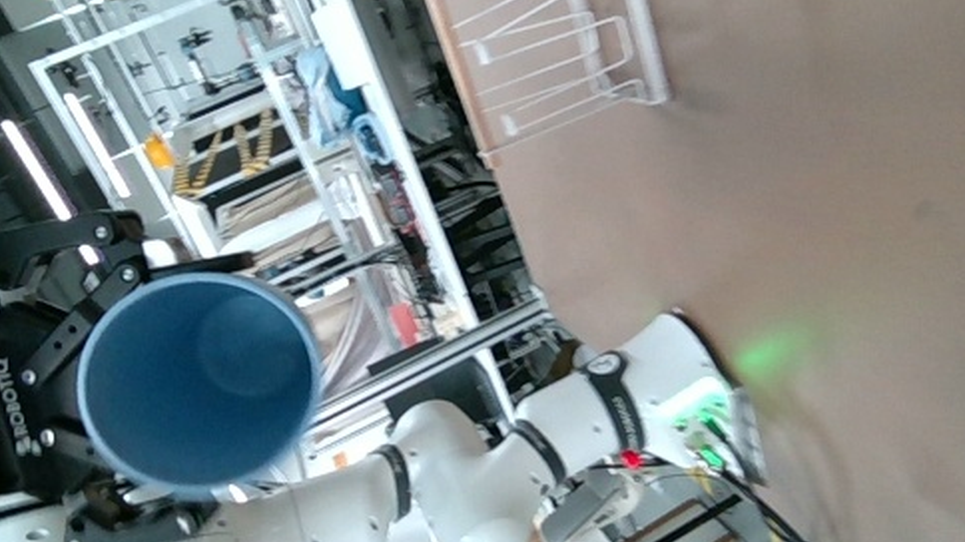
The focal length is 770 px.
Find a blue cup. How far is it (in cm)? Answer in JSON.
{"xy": [200, 371], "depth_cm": 29.7}
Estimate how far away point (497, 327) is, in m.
1.88
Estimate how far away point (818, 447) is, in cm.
82.2
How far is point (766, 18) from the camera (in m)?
0.59
